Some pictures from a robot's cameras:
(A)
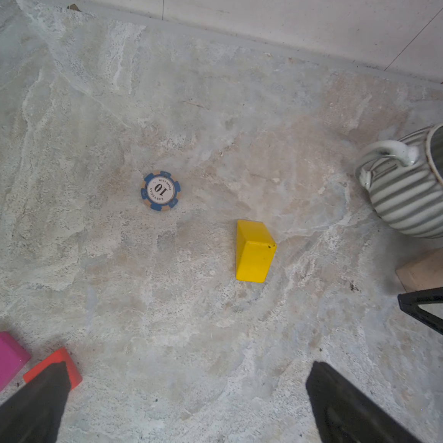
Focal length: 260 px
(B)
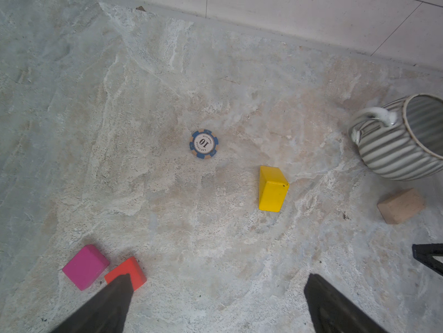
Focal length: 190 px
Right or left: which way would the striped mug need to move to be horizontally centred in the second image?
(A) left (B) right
(A)
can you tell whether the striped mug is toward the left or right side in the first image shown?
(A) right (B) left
(A)
